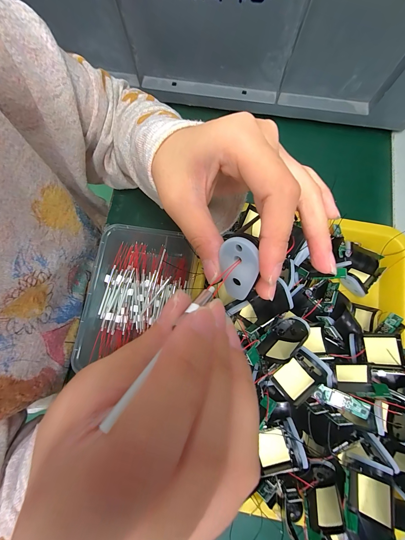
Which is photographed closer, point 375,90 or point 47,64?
point 47,64

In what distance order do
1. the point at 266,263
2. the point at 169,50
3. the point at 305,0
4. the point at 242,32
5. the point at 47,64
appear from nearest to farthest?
the point at 266,263
the point at 47,64
the point at 305,0
the point at 242,32
the point at 169,50

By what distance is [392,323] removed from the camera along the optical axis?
248 mm

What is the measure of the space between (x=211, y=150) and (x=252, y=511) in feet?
1.056

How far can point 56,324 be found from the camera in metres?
0.250

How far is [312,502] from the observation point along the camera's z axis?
0.202 m

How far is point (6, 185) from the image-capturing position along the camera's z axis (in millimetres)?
193

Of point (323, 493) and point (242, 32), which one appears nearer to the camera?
point (323, 493)

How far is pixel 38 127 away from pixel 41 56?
5.6cm

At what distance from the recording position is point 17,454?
17.0 cm

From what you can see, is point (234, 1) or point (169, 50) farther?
point (169, 50)

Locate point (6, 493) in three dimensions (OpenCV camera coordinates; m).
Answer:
(-0.132, 0.150, 0.155)

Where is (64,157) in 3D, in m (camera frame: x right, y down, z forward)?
(-0.139, -0.114, 0.238)

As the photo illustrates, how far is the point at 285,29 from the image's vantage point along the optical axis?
10.01 inches

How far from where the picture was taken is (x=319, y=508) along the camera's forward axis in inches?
7.83

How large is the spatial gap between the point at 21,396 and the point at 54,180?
0.668 feet

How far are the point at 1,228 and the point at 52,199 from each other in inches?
2.43

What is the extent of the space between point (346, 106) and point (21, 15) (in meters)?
0.379

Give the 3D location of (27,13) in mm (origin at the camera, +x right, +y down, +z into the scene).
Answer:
(-137, -201, 185)

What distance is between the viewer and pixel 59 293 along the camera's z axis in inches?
10.08

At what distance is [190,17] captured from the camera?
0.851ft

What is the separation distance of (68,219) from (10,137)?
0.283 ft

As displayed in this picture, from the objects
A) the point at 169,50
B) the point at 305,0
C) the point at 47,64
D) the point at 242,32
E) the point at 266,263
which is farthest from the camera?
the point at 169,50
